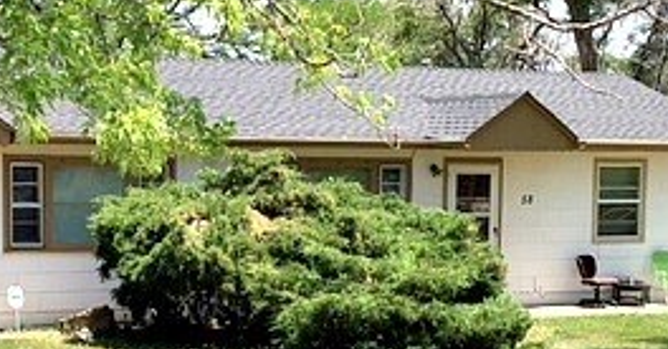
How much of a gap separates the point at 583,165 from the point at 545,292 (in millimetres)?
2195

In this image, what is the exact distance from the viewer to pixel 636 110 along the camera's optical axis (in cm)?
2123

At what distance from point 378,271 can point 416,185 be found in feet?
18.0

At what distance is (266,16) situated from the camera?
5.67 m

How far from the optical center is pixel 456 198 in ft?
62.0

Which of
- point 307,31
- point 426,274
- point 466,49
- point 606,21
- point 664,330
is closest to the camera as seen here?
point 606,21

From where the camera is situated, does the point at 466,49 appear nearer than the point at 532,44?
No

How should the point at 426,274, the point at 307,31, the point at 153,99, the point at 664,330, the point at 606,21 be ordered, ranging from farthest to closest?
the point at 664,330 → the point at 426,274 → the point at 153,99 → the point at 307,31 → the point at 606,21

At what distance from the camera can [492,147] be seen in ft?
58.9

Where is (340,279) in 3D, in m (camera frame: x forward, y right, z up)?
(13.38, 0.06, -1.22)

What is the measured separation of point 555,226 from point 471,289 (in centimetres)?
635

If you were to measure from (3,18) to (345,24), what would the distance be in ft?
5.94

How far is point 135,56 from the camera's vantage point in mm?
6540

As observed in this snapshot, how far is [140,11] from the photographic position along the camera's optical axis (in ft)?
20.2

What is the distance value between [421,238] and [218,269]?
2.50m

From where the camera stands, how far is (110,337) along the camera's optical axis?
573 inches

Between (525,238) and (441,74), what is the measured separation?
14.2ft

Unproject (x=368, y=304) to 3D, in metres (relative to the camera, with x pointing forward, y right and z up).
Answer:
(12.47, 0.36, -1.40)

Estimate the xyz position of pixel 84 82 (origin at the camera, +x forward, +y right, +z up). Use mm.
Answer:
(6395, -1410, 524)

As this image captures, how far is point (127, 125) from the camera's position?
263 inches

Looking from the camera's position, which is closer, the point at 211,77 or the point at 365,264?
the point at 365,264

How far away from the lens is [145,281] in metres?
13.7

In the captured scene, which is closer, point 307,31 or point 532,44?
point 532,44
